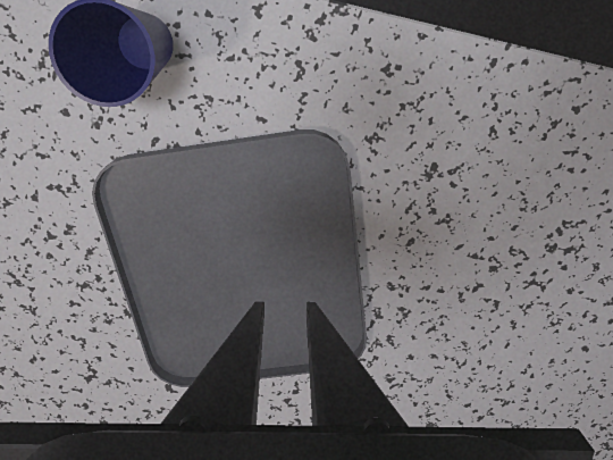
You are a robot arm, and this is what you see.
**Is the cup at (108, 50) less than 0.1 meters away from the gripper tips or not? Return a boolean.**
false

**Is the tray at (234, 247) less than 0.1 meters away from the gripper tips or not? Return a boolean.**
false

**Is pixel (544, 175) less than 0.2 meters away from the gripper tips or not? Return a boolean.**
false

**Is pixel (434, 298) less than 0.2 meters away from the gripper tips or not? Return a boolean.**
false

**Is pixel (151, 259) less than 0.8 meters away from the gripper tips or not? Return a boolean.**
true

